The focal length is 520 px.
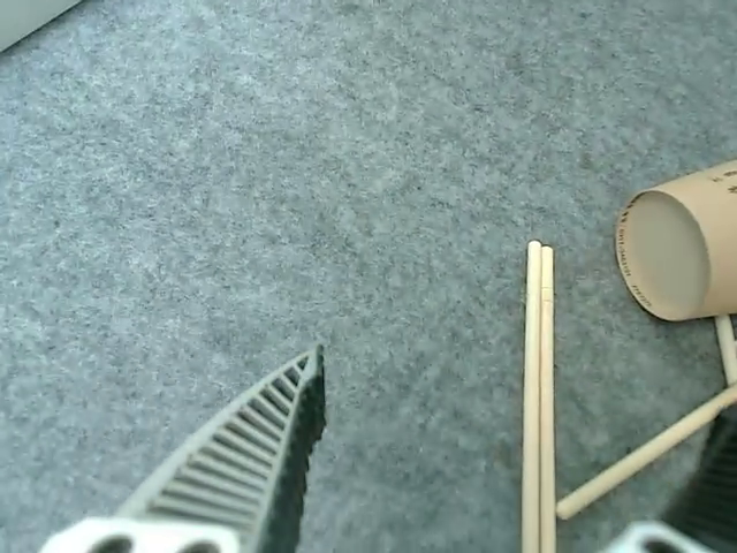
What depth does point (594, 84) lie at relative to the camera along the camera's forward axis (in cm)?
27.3

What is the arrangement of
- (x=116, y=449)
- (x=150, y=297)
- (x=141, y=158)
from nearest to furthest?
(x=116, y=449) < (x=150, y=297) < (x=141, y=158)

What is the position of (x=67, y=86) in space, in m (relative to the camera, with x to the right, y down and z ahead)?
(-0.130, -0.083, 0.227)

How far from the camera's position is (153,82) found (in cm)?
23.4

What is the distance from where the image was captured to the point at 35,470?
0.168 m

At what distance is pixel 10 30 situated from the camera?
0.224m

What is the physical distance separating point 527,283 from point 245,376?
0.119m

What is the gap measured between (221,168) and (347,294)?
0.077 meters

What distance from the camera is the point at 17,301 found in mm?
188

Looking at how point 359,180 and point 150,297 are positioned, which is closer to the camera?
point 150,297

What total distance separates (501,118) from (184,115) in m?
0.148

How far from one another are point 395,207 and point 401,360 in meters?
0.067

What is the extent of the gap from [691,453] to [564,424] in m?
0.052

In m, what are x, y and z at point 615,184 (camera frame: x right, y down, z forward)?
(0.118, -0.044, 0.248)

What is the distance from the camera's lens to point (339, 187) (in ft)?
0.739

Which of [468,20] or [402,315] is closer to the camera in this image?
[402,315]

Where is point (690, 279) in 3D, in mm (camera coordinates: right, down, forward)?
(121, 0, 195)

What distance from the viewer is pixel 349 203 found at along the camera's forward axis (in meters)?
0.223

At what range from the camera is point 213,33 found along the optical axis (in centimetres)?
25.0

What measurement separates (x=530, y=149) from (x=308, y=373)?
18.1 centimetres

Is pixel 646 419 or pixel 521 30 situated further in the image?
pixel 521 30

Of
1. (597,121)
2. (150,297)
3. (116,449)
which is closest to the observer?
(116,449)

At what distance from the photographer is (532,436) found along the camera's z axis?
0.628ft
